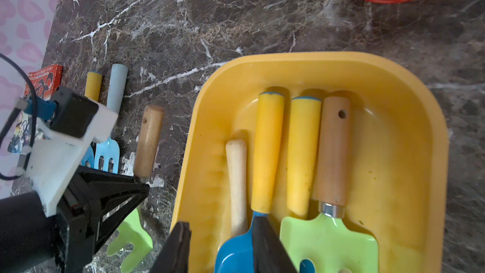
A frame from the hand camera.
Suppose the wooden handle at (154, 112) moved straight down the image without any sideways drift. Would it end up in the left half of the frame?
yes
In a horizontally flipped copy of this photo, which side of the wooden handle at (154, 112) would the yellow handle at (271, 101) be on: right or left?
left
